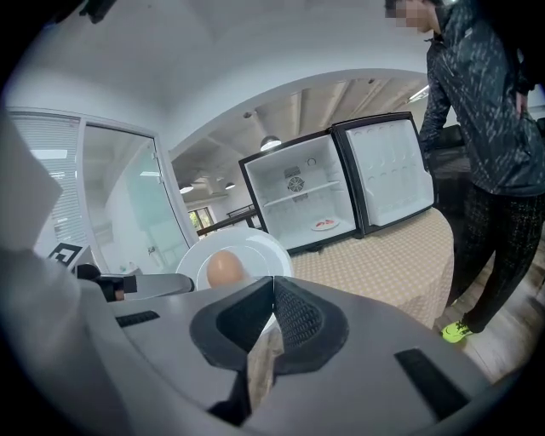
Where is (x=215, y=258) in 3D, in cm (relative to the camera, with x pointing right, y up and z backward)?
(-6.5, -4.9, -13.1)

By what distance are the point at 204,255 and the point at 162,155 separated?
188.6 cm

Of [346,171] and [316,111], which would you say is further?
[316,111]

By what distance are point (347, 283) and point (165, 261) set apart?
1563 millimetres

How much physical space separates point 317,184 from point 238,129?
3.837 meters

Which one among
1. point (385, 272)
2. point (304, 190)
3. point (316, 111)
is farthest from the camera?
point (316, 111)

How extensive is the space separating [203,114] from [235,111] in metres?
0.393

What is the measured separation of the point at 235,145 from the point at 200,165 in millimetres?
1407

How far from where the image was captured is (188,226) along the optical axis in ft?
4.611

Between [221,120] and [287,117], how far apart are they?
10.762ft

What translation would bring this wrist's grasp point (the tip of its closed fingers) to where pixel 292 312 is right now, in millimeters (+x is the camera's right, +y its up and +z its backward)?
(20, -14, 32)

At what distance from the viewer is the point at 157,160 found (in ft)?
3.989

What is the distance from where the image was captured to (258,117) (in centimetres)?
321.0

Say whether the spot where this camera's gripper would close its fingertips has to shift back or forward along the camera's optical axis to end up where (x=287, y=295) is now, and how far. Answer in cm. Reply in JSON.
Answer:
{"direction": "back", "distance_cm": 2.4}

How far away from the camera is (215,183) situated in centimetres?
452.0

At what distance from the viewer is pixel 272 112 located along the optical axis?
3208mm

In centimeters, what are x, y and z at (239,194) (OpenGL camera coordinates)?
(-146.2, 85.3, -536.4)

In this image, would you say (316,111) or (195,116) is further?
(316,111)

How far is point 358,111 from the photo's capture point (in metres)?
3.091

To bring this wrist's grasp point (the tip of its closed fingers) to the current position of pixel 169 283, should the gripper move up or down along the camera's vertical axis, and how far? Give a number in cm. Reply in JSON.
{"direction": "down", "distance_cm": 2.0}

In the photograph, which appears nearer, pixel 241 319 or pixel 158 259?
pixel 241 319

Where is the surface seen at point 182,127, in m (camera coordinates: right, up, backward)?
(-1.190, 1.138, -1.281)

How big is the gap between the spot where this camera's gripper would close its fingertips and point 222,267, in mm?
49

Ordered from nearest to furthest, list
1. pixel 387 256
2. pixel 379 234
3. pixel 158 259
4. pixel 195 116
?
pixel 387 256 < pixel 379 234 < pixel 158 259 < pixel 195 116

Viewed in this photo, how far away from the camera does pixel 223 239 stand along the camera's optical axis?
186 millimetres

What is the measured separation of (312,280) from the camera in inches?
15.87

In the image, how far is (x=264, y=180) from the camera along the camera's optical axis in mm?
728
